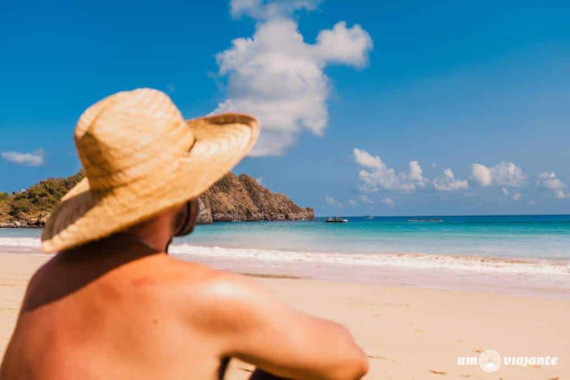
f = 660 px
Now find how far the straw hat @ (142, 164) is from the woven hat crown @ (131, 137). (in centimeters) 4.6 cm
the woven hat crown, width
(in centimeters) 17.7 cm
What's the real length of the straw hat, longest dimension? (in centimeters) 38.9 cm
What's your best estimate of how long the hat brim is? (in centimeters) 40.8 cm
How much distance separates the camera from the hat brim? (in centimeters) 105.2 cm
